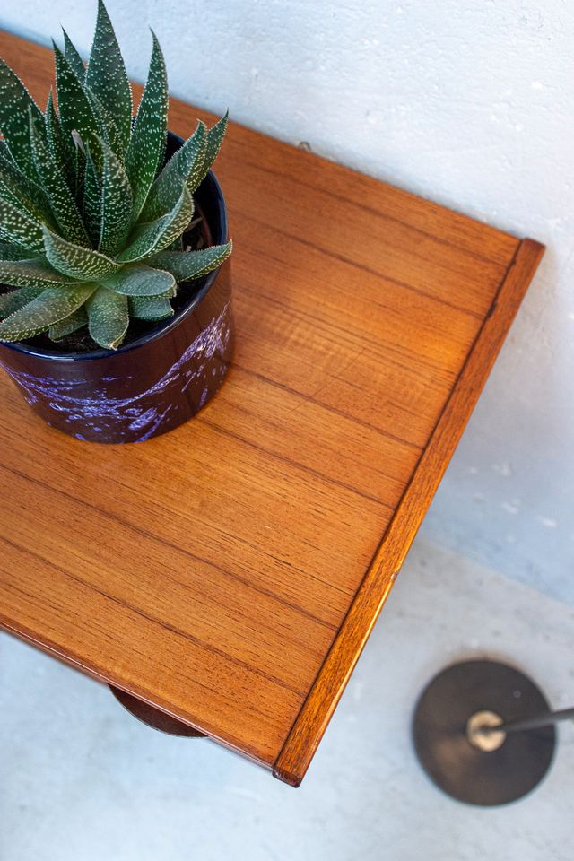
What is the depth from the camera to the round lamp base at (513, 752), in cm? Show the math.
Opposite edges: (483, 659), (483, 807)
Physical size across the line of sight ≈ 24.7 cm
Size in the image = 807 − 659 = 148 px
Focal length ≈ 770 px
Depth = focal length × physical size / size in the image = 770 × 24.7 / 148 = 128.5 cm
